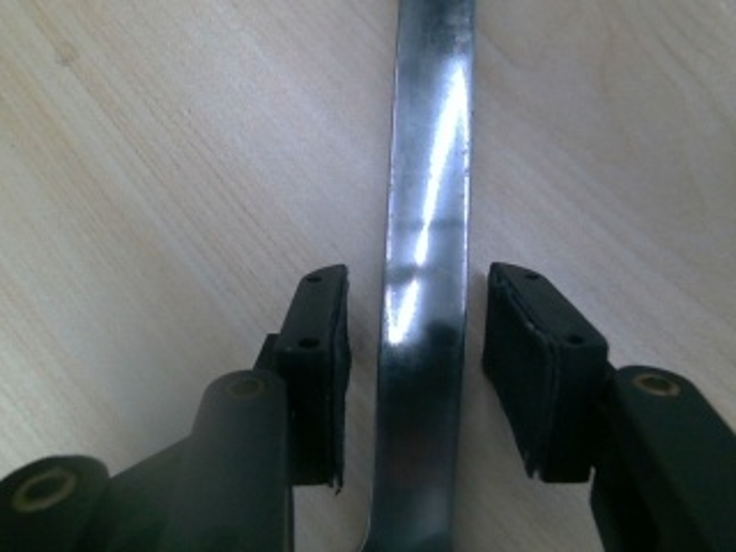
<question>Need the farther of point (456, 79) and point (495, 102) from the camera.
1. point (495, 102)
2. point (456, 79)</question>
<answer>1.</answer>
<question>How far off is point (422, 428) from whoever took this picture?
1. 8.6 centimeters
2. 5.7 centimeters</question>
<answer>1.</answer>
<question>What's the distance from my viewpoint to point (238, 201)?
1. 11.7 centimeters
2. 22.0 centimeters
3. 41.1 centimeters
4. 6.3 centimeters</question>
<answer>1.</answer>
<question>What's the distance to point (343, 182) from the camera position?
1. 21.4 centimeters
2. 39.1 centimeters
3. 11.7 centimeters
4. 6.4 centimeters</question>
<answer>3.</answer>
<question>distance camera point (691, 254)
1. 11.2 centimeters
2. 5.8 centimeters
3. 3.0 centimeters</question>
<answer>1.</answer>
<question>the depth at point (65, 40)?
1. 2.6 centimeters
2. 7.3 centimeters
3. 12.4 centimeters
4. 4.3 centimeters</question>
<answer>3.</answer>
